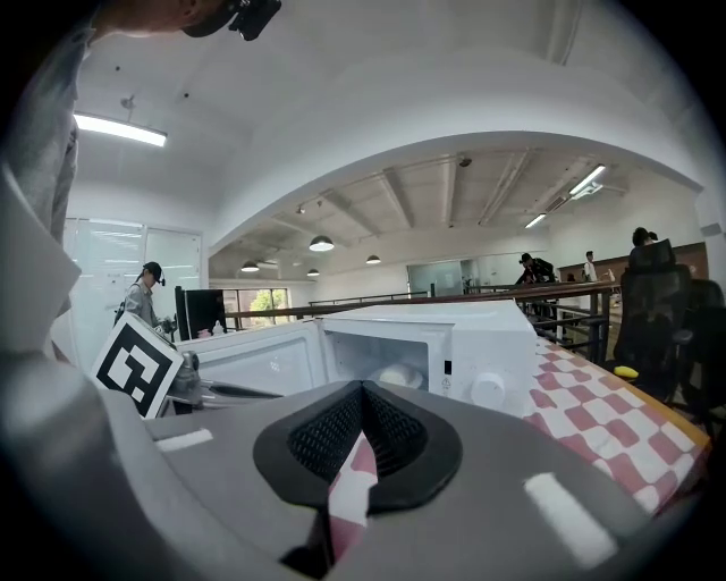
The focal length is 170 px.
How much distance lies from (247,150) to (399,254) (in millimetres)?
4515

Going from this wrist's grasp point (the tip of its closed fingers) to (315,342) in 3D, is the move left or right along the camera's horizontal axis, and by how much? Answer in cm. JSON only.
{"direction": "left", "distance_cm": 11.8}

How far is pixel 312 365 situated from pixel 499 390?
397 mm

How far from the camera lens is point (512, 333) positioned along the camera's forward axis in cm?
14.7

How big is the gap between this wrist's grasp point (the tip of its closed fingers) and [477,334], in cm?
15.3

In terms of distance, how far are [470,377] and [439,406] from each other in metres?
0.145

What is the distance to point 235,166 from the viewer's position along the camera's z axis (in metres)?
2.112

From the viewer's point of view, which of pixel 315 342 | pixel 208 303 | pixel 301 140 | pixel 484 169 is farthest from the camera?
pixel 484 169

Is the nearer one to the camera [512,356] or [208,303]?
[512,356]

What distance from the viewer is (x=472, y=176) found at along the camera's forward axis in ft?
10.022

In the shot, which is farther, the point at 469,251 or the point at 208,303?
the point at 469,251

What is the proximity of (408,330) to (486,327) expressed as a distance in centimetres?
12.3

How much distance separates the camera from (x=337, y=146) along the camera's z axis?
1.333 meters

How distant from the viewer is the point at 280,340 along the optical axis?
355mm

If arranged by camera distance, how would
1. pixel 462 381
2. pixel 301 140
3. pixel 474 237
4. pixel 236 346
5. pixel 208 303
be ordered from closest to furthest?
pixel 462 381 < pixel 236 346 < pixel 208 303 < pixel 301 140 < pixel 474 237

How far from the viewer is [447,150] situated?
3.603 feet

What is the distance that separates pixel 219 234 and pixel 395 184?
3.683m

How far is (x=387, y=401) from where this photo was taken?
82 mm

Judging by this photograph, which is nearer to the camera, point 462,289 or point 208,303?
point 208,303

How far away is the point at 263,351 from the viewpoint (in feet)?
1.070

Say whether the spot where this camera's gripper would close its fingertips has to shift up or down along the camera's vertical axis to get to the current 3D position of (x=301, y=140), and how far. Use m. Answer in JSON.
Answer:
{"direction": "up", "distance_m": 1.805}

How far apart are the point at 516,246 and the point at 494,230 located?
86.1 centimetres

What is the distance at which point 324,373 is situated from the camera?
43.7 centimetres

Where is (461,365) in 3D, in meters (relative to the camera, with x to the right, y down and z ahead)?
(0.120, 0.091, 0.187)

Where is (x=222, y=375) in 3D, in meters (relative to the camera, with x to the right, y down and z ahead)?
(-0.265, 0.155, 0.250)

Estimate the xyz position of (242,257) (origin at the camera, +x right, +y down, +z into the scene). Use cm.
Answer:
(-368.0, -107.9, 449.5)

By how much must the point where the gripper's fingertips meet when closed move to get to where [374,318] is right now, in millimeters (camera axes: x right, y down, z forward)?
(28, -3, 228)
